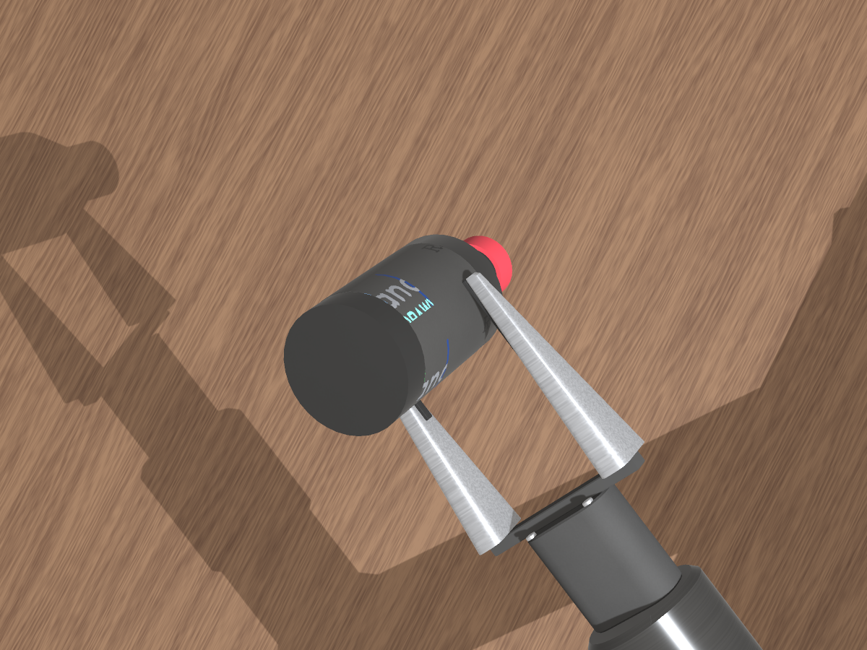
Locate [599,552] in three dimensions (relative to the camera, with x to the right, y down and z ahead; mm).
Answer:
(70, 96, 682)

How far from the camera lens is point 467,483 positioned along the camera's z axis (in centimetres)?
70.9

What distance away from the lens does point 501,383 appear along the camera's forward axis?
5.337 feet

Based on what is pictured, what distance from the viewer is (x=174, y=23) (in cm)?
165.7

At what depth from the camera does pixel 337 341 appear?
63.7 cm

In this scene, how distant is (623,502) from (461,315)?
0.350ft

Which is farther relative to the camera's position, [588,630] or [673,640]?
[588,630]

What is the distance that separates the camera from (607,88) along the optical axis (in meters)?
1.651

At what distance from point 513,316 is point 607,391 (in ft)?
3.168

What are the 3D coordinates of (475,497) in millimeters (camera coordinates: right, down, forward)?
(18, 76, 707)

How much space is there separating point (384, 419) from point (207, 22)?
3.593 feet

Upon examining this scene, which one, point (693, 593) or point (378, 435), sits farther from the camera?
point (378, 435)

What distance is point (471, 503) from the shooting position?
706 mm

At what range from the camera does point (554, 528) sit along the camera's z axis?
68.7 cm

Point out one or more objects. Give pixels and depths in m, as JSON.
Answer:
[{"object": "bottle", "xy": [392, 333], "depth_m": 0.627}]

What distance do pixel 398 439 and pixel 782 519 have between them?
39.3 centimetres

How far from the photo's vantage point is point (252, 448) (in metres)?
1.621

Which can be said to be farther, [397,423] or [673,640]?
[397,423]
